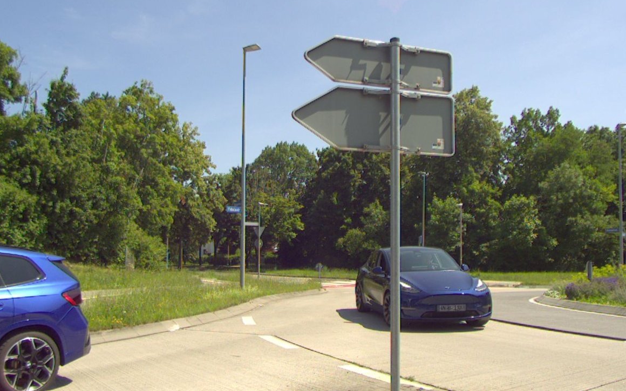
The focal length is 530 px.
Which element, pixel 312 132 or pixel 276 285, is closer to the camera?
pixel 312 132

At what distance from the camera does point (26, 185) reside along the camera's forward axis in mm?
22367

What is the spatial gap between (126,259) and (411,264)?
1915 cm

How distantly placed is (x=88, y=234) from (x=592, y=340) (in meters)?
22.6

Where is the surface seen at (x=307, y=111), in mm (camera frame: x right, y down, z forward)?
(-59, -654, 4416)

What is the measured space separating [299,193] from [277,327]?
212ft

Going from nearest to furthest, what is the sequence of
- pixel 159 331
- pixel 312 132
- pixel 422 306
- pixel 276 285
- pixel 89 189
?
pixel 312 132 → pixel 159 331 → pixel 422 306 → pixel 276 285 → pixel 89 189

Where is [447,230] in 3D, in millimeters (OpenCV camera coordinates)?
(12123, 3171, 50307)

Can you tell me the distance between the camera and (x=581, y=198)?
5088 centimetres

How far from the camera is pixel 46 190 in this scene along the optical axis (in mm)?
22892

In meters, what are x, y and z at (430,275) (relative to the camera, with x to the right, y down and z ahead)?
(2.32, 1.56, 10.86)

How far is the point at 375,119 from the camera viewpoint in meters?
4.60

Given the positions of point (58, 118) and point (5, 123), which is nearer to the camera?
point (5, 123)

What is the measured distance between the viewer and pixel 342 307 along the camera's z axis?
13762 millimetres

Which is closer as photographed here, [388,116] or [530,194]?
[388,116]

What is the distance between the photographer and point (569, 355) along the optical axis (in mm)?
7508

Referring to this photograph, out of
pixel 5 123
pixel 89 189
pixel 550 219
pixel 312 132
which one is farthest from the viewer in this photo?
pixel 550 219

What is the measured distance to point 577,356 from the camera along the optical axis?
7420 mm

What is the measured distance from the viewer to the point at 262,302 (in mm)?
15027

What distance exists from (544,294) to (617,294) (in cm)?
235

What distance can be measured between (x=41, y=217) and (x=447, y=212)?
3714 cm

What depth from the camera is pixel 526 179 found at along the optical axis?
54074mm

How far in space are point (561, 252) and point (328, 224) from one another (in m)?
23.8
